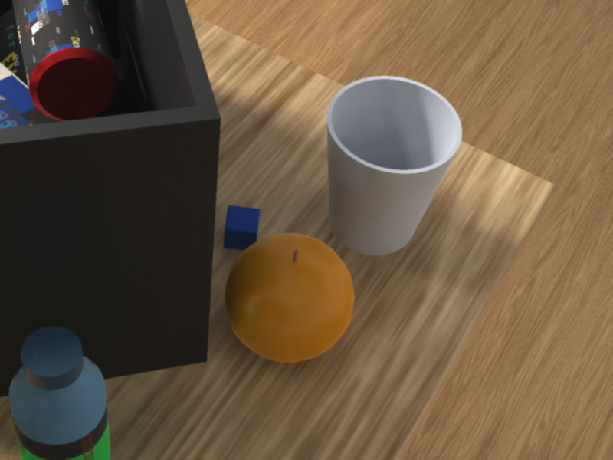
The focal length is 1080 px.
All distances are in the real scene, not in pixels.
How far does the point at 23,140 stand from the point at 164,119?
6.7 centimetres

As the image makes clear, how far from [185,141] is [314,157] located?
29.5 cm

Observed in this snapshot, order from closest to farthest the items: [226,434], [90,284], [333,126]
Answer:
[90,284]
[226,434]
[333,126]

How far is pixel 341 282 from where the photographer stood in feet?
2.174

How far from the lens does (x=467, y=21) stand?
2130 mm

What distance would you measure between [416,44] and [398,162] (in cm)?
133.7

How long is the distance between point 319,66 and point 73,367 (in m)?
1.520

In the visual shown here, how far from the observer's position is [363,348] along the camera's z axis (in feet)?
2.334

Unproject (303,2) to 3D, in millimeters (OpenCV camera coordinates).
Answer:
(-7, -446, 2114)

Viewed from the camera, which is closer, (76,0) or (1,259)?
(1,259)

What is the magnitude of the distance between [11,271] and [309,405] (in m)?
0.212

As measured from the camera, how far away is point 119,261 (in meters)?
0.589

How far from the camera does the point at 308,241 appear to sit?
0.672m

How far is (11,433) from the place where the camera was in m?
0.647

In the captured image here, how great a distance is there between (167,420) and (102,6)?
0.332m

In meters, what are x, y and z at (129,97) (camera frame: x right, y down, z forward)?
(-0.137, -0.102, 0.832)

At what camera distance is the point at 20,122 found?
0.662 meters

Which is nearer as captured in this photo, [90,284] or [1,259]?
[1,259]

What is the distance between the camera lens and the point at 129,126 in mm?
514

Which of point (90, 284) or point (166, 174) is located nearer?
point (166, 174)

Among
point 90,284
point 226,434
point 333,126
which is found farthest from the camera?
point 333,126

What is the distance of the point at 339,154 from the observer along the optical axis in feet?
2.269

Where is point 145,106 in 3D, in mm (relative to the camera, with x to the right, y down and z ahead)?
(-109, -84, 732)
